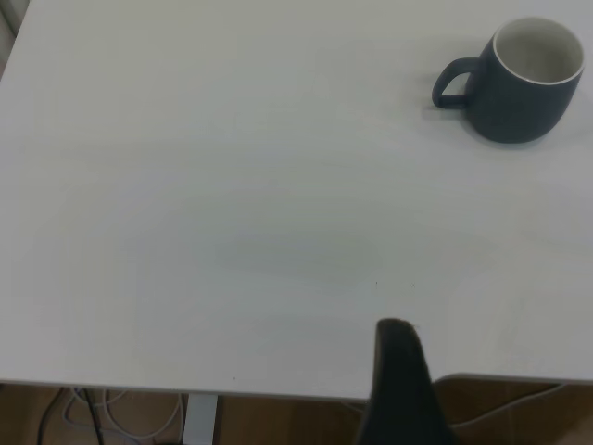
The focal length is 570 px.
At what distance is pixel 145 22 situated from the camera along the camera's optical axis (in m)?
0.62

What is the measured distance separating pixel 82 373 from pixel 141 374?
0.153ft

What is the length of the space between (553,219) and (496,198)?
53mm

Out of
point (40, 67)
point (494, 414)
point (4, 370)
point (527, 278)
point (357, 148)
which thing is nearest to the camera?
point (4, 370)

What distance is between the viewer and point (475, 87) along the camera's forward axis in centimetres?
52.6

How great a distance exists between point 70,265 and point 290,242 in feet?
0.63

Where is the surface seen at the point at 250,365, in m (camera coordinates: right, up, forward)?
(-0.043, -0.112, 0.464)

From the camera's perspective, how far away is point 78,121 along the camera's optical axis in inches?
22.16

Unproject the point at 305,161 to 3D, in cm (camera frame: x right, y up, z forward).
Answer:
(0.2, 6.5, 54.7)

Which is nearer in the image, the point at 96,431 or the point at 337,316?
the point at 337,316

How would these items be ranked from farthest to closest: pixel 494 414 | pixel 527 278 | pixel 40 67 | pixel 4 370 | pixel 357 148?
pixel 494 414, pixel 40 67, pixel 357 148, pixel 527 278, pixel 4 370

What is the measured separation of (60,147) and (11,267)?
12.5 centimetres

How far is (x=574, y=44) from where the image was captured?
49.5 centimetres

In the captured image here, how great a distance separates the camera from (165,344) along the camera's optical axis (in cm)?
47.1

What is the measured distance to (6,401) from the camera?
121.4 cm

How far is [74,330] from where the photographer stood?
0.47 meters

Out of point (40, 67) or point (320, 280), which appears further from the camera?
point (40, 67)

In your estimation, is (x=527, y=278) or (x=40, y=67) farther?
(x=40, y=67)

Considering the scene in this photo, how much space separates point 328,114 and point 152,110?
176 millimetres

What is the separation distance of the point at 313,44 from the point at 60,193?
0.978ft

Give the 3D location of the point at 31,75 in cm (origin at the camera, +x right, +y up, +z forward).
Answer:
(-27.8, 15.7, 58.7)

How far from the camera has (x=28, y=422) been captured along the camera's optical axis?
1196 millimetres

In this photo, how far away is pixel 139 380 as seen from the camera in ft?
1.50
